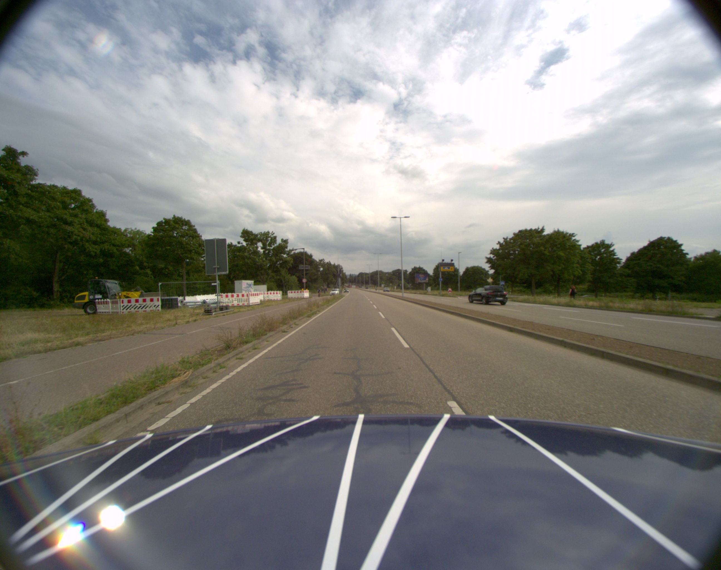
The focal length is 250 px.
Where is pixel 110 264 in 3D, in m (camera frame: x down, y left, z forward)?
(-2.91, 30.97, 31.22)

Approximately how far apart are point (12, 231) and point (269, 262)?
25.1 meters

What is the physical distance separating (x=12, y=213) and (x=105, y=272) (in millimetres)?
14282

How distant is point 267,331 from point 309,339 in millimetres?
1470

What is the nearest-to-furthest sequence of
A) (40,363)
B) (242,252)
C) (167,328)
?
(40,363)
(167,328)
(242,252)

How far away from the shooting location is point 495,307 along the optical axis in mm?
19580

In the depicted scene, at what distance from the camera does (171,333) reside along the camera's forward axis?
8733mm

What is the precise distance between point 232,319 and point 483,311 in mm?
15240

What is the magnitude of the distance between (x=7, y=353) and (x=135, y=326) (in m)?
4.35

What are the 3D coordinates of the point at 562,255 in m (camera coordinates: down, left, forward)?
(-5.02, -31.24, 39.50)

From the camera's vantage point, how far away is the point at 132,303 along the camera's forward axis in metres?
16.0

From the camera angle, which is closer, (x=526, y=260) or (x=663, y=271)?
(x=526, y=260)

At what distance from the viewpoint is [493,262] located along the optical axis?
52128mm

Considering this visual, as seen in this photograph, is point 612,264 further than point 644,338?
Yes

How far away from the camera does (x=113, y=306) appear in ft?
54.8

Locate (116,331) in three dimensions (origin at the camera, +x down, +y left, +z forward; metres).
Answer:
(1.61, 9.18, 9.47)

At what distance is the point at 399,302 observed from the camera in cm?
2734

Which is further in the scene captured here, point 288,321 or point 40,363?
point 288,321

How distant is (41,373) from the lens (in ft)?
16.8

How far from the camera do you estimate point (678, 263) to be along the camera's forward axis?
162 ft

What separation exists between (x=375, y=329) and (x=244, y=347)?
16.4ft

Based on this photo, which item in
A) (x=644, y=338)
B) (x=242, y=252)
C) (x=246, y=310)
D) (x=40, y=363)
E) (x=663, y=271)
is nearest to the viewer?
(x=40, y=363)

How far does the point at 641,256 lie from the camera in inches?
2107
